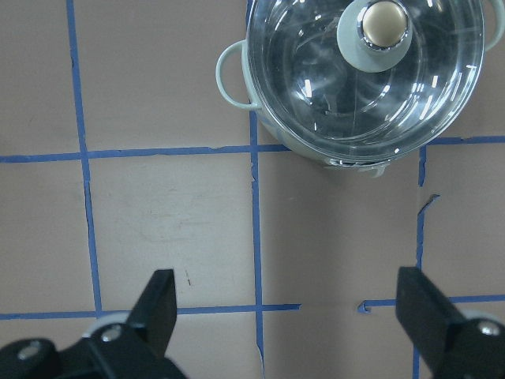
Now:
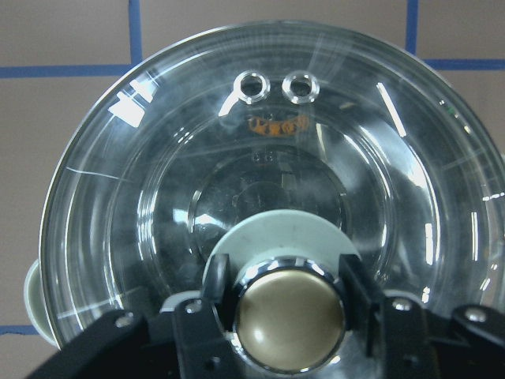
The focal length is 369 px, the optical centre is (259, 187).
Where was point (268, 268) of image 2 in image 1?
out of view
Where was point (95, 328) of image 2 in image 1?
on the gripper
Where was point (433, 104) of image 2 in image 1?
out of view
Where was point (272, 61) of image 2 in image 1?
out of view
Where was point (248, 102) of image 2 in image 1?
out of view
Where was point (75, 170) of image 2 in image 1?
out of view
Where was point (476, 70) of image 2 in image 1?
out of view
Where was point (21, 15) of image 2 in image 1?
out of view
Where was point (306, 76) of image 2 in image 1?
out of view
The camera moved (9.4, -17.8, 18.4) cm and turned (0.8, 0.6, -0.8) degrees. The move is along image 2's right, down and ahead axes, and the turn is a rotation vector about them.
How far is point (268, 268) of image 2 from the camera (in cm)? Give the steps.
In image 1: out of view, so can't triangulate
Estimated depth ≈ 12.6 cm
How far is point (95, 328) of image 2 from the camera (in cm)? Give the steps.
In image 1: it moves with the camera, so can't triangulate
Estimated depth ≈ 10.1 cm
